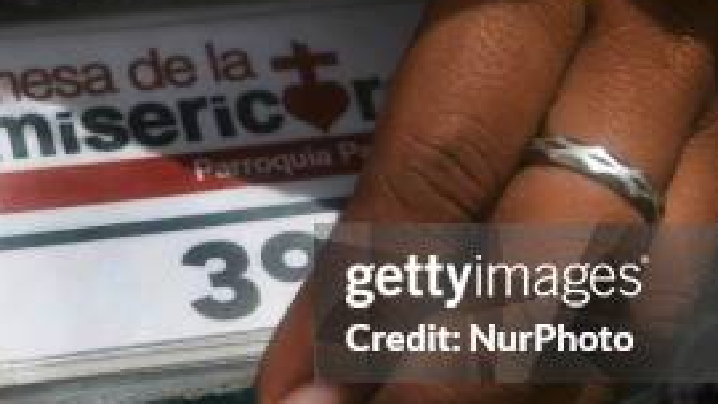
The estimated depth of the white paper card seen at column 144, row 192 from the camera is 43 cm.
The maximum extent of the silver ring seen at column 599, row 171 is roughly 2 cm.
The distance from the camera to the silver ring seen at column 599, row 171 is 42 cm.
